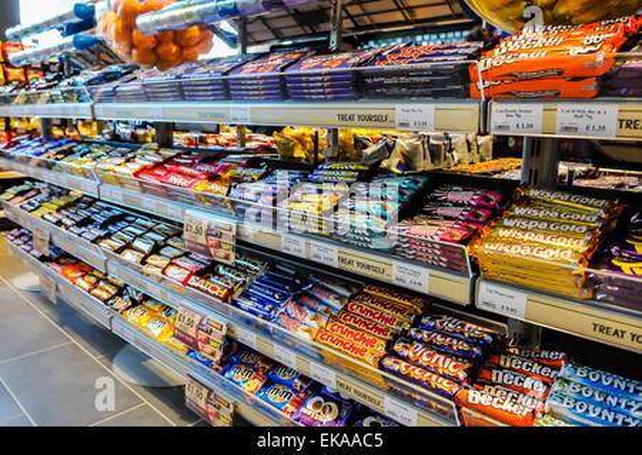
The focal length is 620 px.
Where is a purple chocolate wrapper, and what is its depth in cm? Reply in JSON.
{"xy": [420, 377], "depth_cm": 91.3}
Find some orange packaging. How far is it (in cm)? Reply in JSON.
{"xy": [541, 66], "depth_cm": 73.6}
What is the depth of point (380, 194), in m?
1.031
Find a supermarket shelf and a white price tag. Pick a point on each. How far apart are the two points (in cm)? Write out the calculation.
Supermarket shelf: pixel (294, 111), depth ≈ 99.6 cm
White price tag: pixel (587, 119), depth ≈ 71.5 cm
Gap in the image plane ≈ 35.4 cm
Depth gap = 99.6 − 71.5 = 28.1 cm
Distance = √(gap in the image plane² + depth gap²) = √(35.4² + 28.1²) = 45.2 cm
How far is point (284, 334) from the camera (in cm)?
108.5
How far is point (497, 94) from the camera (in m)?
0.776
